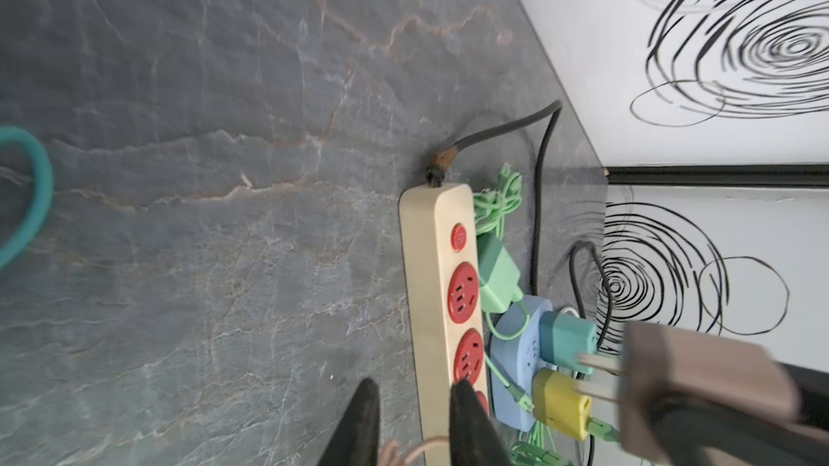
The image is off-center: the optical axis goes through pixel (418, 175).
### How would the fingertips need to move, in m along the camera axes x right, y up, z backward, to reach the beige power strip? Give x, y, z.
0.012, 0.034, -0.125

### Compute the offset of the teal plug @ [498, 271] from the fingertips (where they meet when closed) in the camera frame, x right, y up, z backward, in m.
0.064, -0.013, -0.188

